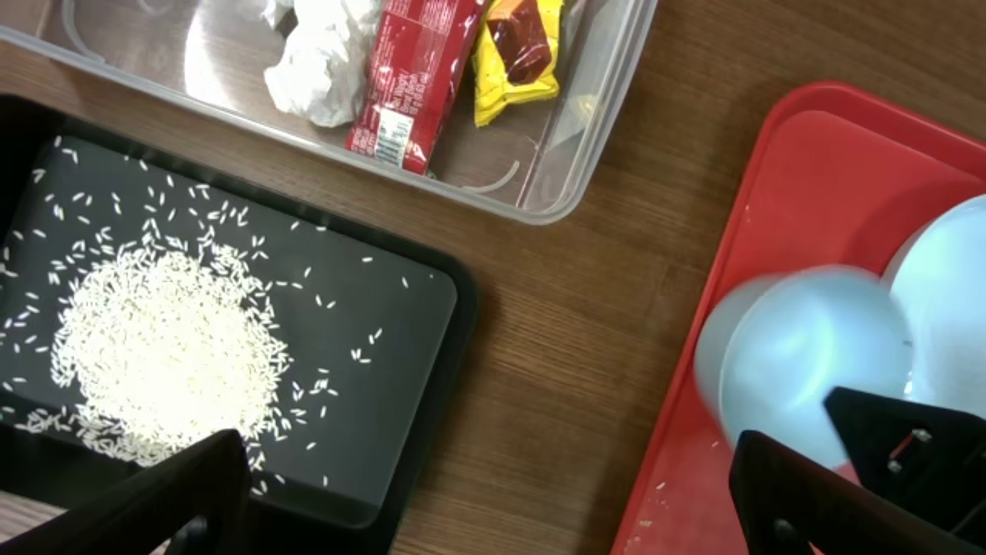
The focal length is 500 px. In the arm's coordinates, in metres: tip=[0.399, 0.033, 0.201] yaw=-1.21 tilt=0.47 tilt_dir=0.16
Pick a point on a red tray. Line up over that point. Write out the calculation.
Red tray: at (860, 170)
Going straight down, the gripper lands at: (458, 335)
Offset right in the image ≈ 0.264 m
Offset up in the image ≈ 0.109 m
Image right, in the arm's axes = (cos(yaw), sin(yaw)) = (cos(-1.21), sin(-1.21)) = (0.353, -0.936)
Image up, in the arm's axes = (-sin(yaw), cos(yaw)) = (0.936, 0.353)
Move = offset right * image right + offset up * image up = 0.264 * (0.353, -0.936) + 0.109 * (0.936, 0.353) = (0.195, -0.209) m
Target = tip + move = (0.399, 0.033) + (0.195, -0.209) = (0.594, -0.176) m
Length of the move = sqrt(0.195^2 + (-0.209)^2) = 0.286 m
Already lined up (within 0.02 m)? 0.286 >= 0.02, so no
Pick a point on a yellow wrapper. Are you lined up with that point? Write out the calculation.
Yellow wrapper: at (515, 82)
Going straight down, the gripper lands at: (458, 335)
Offset right in the image ≈ 0.028 m
Offset up in the image ≈ 0.142 m
Image right, in the arm's axes = (cos(yaw), sin(yaw)) = (cos(-1.21), sin(-1.21)) = (0.353, -0.936)
Image up, in the arm's axes = (-sin(yaw), cos(yaw)) = (0.936, 0.353)
Move = offset right * image right + offset up * image up = 0.028 * (0.353, -0.936) + 0.142 * (0.936, 0.353) = (0.143, 0.024) m
Target = tip + move = (0.399, 0.033) + (0.143, 0.024) = (0.542, 0.057) m
Length of the move = sqrt(0.143^2 + 0.024^2) = 0.145 m
Lined up (within 0.02 m)? 0.145 >= 0.02, so no
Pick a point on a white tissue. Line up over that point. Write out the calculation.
White tissue: at (316, 82)
Going straight down, the gripper lands at: (458, 335)
Offset right in the image ≈ -0.071 m
Offset up in the image ≈ 0.128 m
Image right, in the arm's axes = (cos(yaw), sin(yaw)) = (cos(-1.21), sin(-1.21)) = (0.353, -0.936)
Image up, in the arm's axes = (-sin(yaw), cos(yaw)) = (0.936, 0.353)
Move = offset right * image right + offset up * image up = -0.071 * (0.353, -0.936) + 0.128 * (0.936, 0.353) = (0.095, 0.112) m
Target = tip + move = (0.399, 0.033) + (0.095, 0.112) = (0.494, 0.145) m
Length of the move = sqrt(0.095^2 + 0.112^2) = 0.147 m
Already lined up (within 0.02 m)? 0.147 >= 0.02, so no
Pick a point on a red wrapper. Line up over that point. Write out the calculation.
Red wrapper: at (429, 28)
Going straight down, the gripper lands at: (458, 335)
Offset right in the image ≈ -0.018 m
Offset up in the image ≈ 0.160 m
Image right, in the arm's axes = (cos(yaw), sin(yaw)) = (cos(-1.21), sin(-1.21)) = (0.353, -0.936)
Image up, in the arm's axes = (-sin(yaw), cos(yaw)) = (0.936, 0.353)
Move = offset right * image right + offset up * image up = -0.018 * (0.353, -0.936) + 0.160 * (0.936, 0.353) = (0.143, 0.073) m
Target = tip + move = (0.399, 0.033) + (0.143, 0.073) = (0.542, 0.106) m
Length of the move = sqrt(0.143^2 + 0.073^2) = 0.161 m
Already lined up (within 0.02 m)? 0.161 >= 0.02, so no
